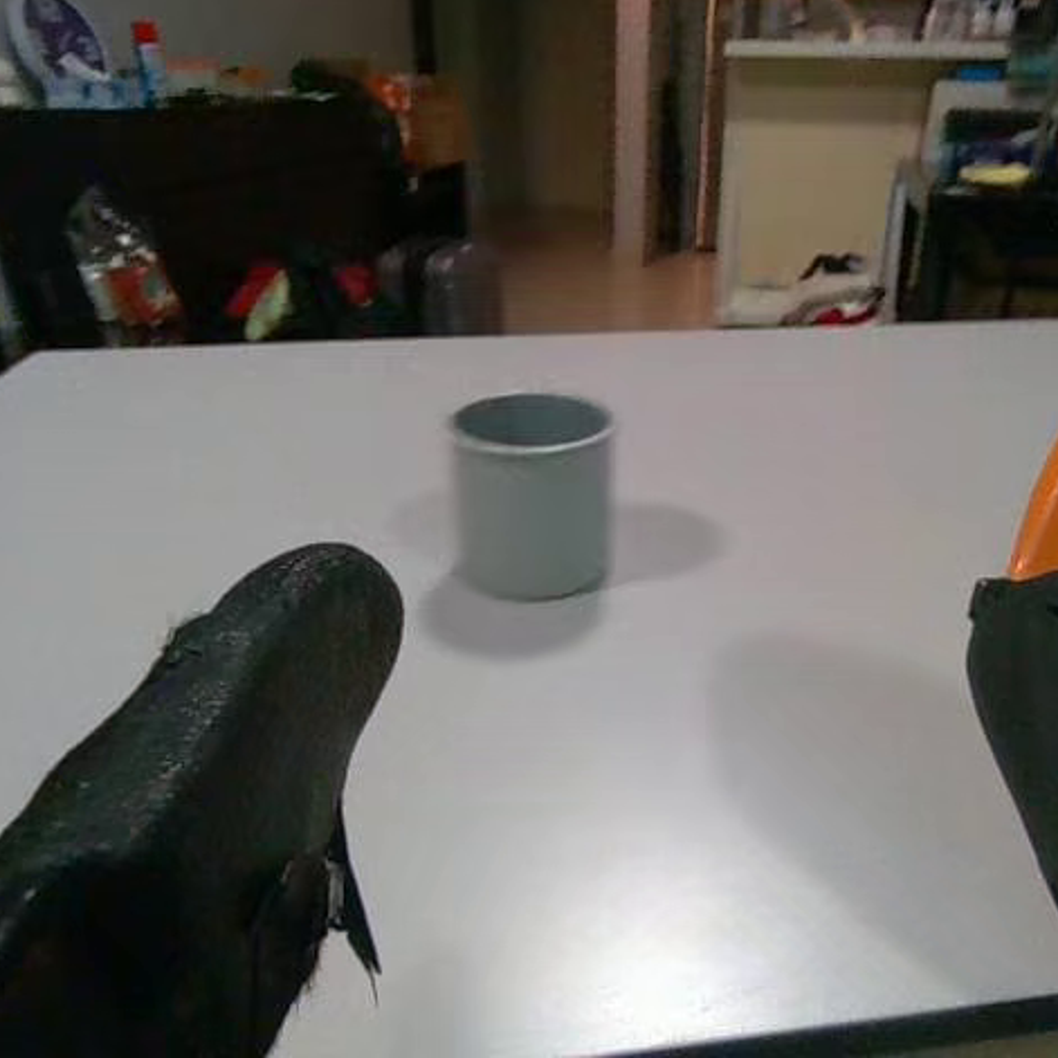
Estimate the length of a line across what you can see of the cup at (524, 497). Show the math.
Physical size ≈ 6.6 cm
Edge pixels: (457, 497), (609, 497)
Apparent size = 609 - 457 = 152 px
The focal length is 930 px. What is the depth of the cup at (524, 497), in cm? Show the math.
Depth = focal length * physical size / apparent size = 930 * 6.6 / 152 = 40.4 cm
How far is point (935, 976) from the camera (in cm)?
25.1
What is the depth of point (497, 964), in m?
0.258
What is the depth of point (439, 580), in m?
0.437
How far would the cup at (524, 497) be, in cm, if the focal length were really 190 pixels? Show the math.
Depth = focal length * physical size / apparent size = 190 * 6.6 / 152 = 8.2 cm
